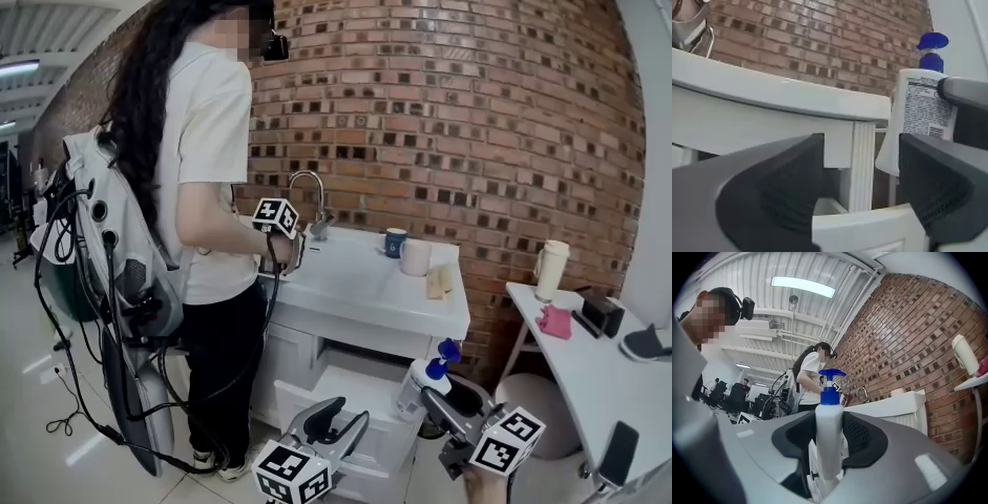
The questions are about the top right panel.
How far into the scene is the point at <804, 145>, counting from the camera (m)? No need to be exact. 0.10 meters
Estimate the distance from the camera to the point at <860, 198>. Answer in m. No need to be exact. 0.39 meters
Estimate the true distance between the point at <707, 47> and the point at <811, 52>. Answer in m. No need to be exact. 0.47 meters
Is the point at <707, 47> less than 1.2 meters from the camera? yes
